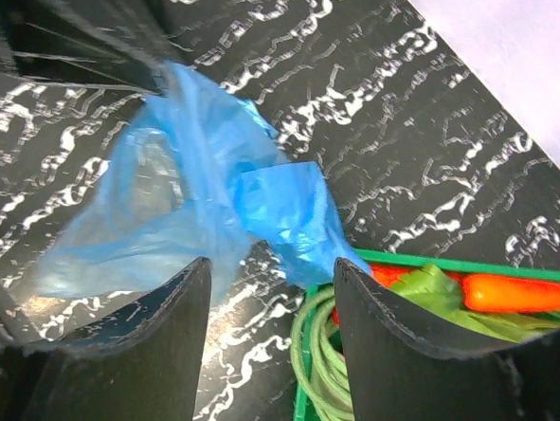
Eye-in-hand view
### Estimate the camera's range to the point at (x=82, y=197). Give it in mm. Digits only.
497

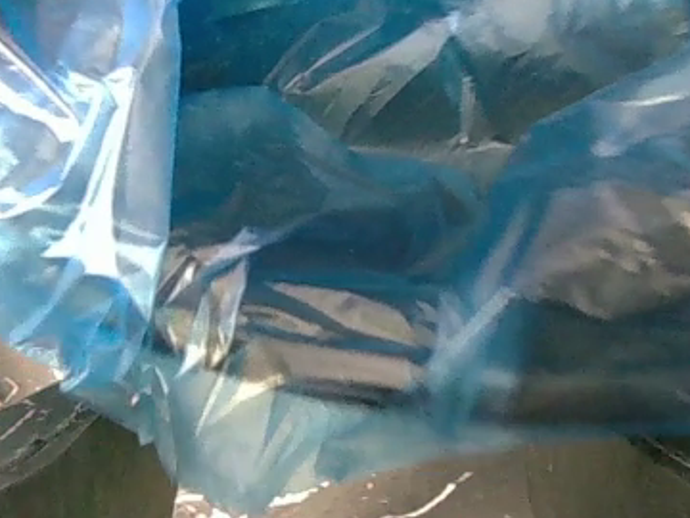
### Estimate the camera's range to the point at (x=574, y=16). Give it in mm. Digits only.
165

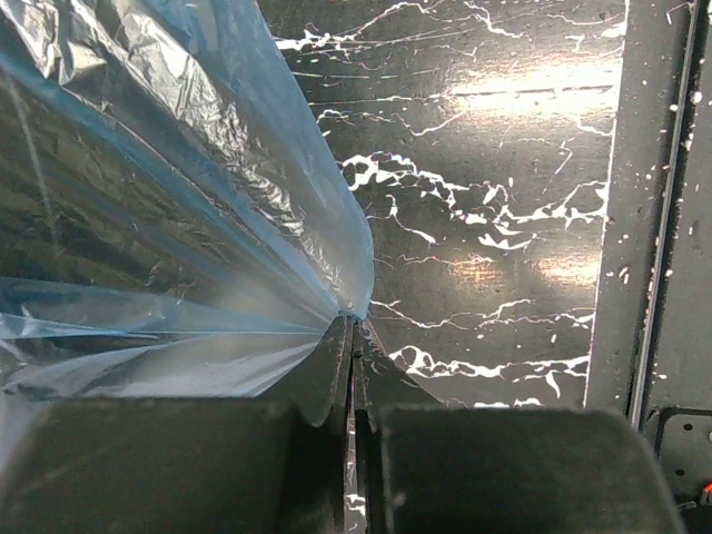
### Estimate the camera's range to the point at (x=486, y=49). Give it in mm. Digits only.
288

